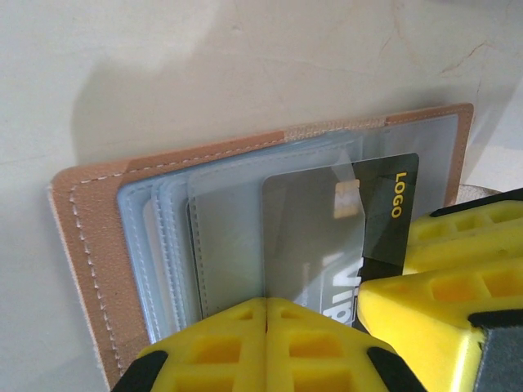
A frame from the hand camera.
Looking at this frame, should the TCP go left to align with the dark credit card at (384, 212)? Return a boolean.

False

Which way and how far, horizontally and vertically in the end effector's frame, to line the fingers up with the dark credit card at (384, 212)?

3.8 cm to the right, then 2.1 cm up

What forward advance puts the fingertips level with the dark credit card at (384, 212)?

Approximately 2.4 cm

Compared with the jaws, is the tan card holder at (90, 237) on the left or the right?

Left

